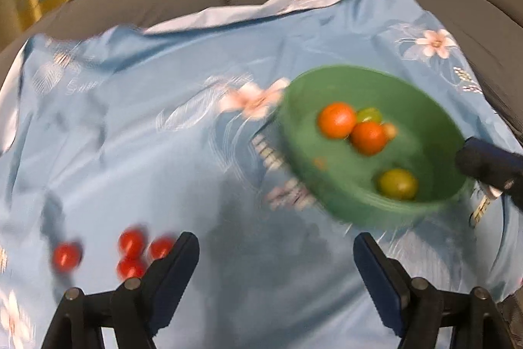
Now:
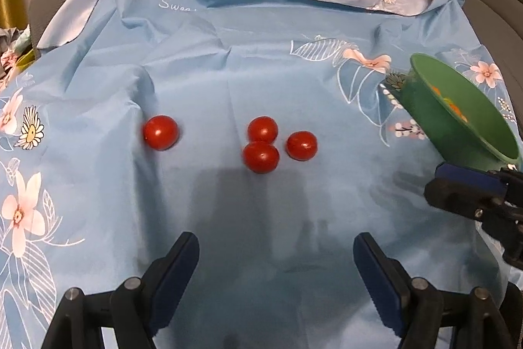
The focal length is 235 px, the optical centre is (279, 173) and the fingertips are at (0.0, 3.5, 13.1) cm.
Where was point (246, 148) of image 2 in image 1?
[120, 264]
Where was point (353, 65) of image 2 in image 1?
[224, 120]
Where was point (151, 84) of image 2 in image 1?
[56, 206]
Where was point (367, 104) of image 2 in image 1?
[246, 166]
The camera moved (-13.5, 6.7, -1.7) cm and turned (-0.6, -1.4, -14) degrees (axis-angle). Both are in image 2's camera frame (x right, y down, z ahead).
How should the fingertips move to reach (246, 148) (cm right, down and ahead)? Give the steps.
Same point in image 1: (120, 264)
Lens distortion: too large to triangulate
Estimated depth: about 18.9 cm
Right of the camera = (x - centre x) * depth / focal length = (246 - 279) * 18.9 / 235 = -2.7 cm
Down from the camera = (y - centre y) * depth / focal length = (148 - 173) * 18.9 / 235 = -2.0 cm
Offset = (right, down, depth) - fingertips = (-2.7, -2.0, 18.9) - (0.0, 3.5, 13.1) = (-2.7, -5.5, 5.8) cm
Would the fingertips close on that exact spot? no
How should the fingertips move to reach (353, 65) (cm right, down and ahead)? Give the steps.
Same point in image 1: (224, 120)
Lens distortion: too large to triangulate
Estimated depth: about 27.4 cm
Right of the camera: about 9.7 cm
Down from the camera: about -14.2 cm
Offset = (right, down, depth) - fingertips = (9.7, -14.2, 27.4) - (0.0, 3.5, 13.1) = (9.7, -17.7, 14.3) cm
Would the fingertips close on that exact spot? no
